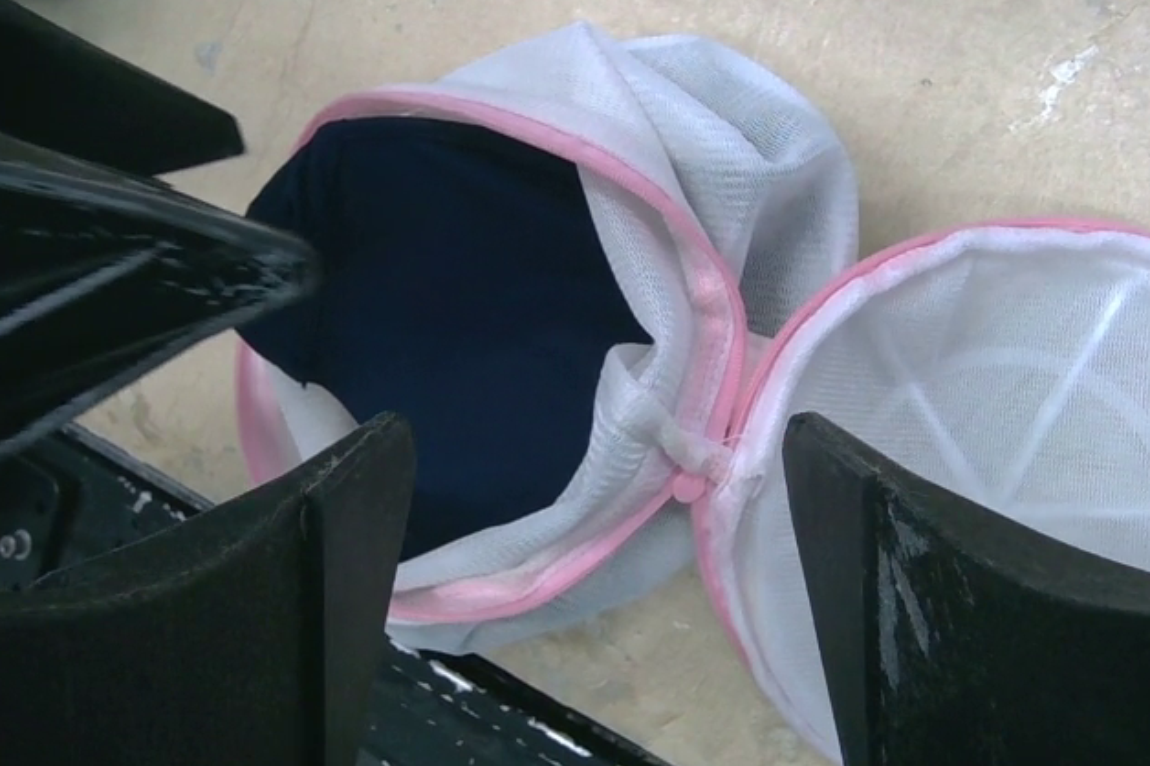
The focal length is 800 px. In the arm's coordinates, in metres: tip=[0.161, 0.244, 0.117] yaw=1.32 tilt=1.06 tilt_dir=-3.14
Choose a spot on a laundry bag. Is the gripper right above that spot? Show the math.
Laundry bag: at (1041, 354)
Going straight down, the gripper lands at: (662, 430)
Error right in the image ≈ 0.085 m
Error up in the image ≈ 0.021 m
Image right, in the arm's axes = (cos(yaw), sin(yaw)) = (cos(1.32), sin(1.32)) = (0.248, 0.969)
Image up, in the arm's axes = (-sin(yaw), cos(yaw)) = (-0.969, 0.248)
Move = error right × image right + error up × image up = 0.085 × (0.248, 0.969) + 0.021 × (-0.969, 0.248) = (0.001, 0.088) m
Goal = tip + move = (0.161, 0.244) + (0.001, 0.088) = (0.162, 0.332) m
Distance to move = √(0.001² + 0.088²) = 0.088 m
Lined up (within 0.02 m)? 0.088 ≥ 0.02, so no
